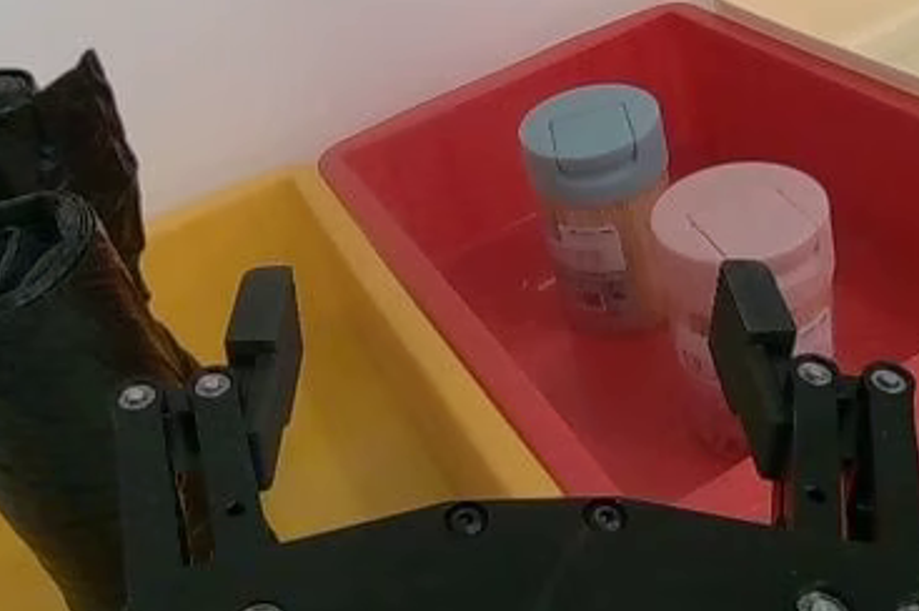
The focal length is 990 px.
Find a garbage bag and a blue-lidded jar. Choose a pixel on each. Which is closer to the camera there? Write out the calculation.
Garbage bag: at (13, 321), depth ≈ 17.2 cm
Blue-lidded jar: at (592, 141), depth ≈ 33.1 cm
Compare the depths: 17.2 < 33.1
Closer to the camera: garbage bag
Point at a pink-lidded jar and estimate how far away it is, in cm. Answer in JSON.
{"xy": [749, 209], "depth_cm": 27.7}
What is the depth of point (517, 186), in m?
0.437
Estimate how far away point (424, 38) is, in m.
0.472
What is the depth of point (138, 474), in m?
0.135
